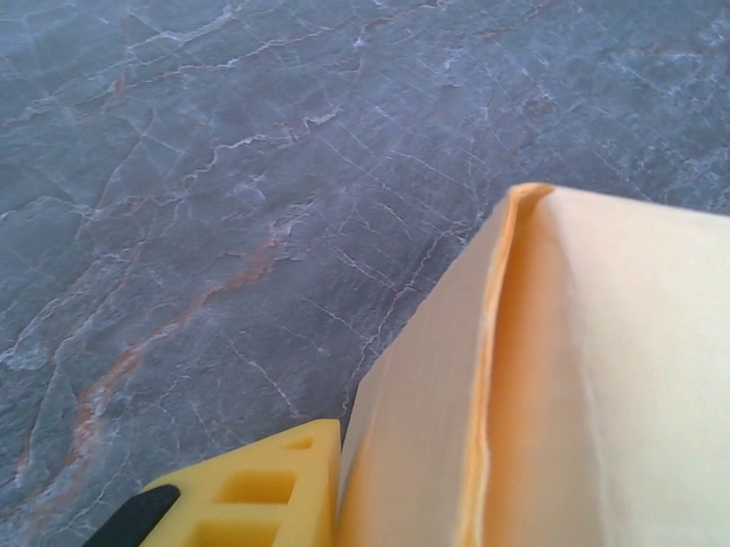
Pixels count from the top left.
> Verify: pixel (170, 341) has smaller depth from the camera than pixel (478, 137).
Yes
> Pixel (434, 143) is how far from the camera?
About 172mm
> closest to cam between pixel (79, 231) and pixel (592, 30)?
Pixel (79, 231)
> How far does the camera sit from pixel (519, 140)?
About 178mm
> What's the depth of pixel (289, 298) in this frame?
About 142mm
